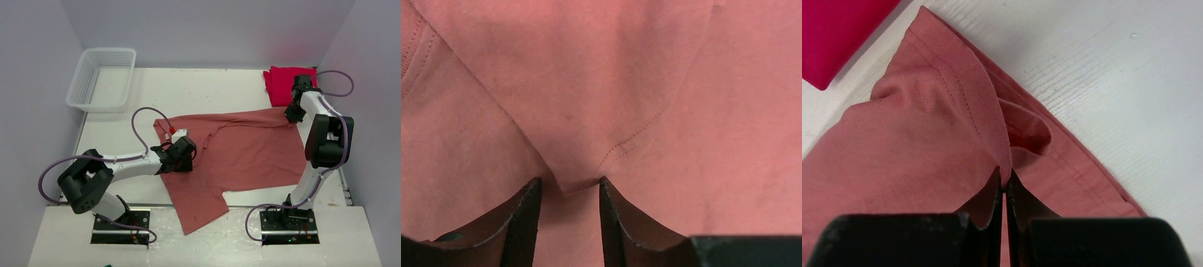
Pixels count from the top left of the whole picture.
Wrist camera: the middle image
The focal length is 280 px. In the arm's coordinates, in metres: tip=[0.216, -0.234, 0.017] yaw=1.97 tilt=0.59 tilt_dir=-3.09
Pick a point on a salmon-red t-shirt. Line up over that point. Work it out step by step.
Salmon-red t-shirt: at (585, 85)
Going straight down, the gripper lands at: (564, 192)
Offset right in the image: about 0.009 m
Offset up in the image: about 0.058 m
Image right, in the arm's axes = (cos(yaw), sin(yaw)) = (cos(1.97), sin(1.97)) = (-0.389, 0.921)
Image up, in the arm's axes = (-sin(yaw), cos(yaw)) = (-0.921, -0.389)
Move = offset right * image right + offset up * image up = 0.009 * (-0.389, 0.921) + 0.058 * (-0.921, -0.389) = (-0.057, -0.014) m
Target = tip + move = (0.216, -0.234) + (-0.057, -0.014) = (0.159, -0.248) m
Distance to move = sqrt((-0.057)^2 + (-0.014)^2) = 0.059 m
Lined up before the move (within 0.02 m)? 0.059 >= 0.02, so no
